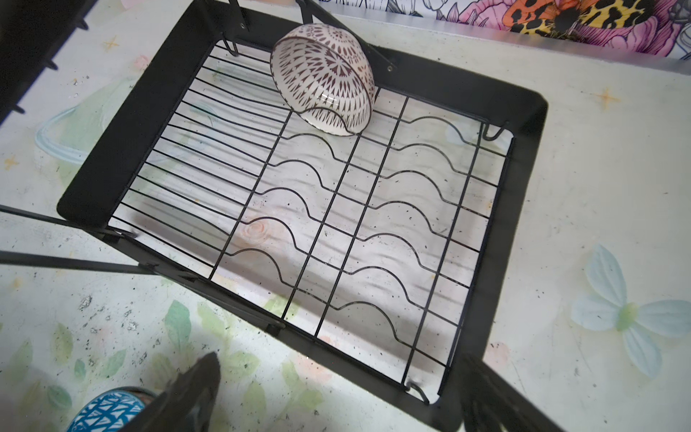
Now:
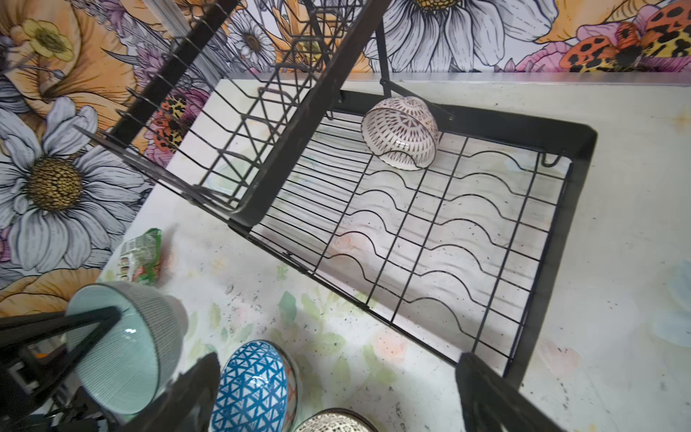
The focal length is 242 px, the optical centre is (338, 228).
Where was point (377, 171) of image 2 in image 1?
[297, 134]
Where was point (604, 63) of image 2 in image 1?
[543, 26]
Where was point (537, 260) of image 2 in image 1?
[476, 251]
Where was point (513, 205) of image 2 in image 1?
[453, 184]
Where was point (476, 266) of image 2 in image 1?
[413, 258]
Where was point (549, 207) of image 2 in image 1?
[488, 188]
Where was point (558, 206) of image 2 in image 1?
[499, 188]
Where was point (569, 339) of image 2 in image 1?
[501, 332]
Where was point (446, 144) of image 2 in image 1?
[382, 105]
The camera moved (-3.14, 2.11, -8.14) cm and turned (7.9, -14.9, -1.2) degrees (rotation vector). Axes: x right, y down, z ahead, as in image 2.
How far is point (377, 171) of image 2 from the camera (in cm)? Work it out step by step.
Match in image 1: (297, 134)
Lens distortion: small
Without the rotation = (297, 134) rotated by (-7.9, 14.9, 1.2) degrees = (362, 171)
Disparity in x = 362 - 377 = -15 px
Pixels from centre = 362 - 338 = 24 px
Depth = (focal length · move right - pixels from centre · move ahead) / disparity = (242 · (-3.14) - 24 · (-8.14)) / (-15) = (-759.88 - (-195.36)) / (-15) = -564.52 / (-15) = 37.6 cm
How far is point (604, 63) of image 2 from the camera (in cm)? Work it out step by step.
Match in image 1: (543, 26)
Lens distortion: small, but non-square pixels can throw off triangulation
Depth by eye ≈ 36.1 cm
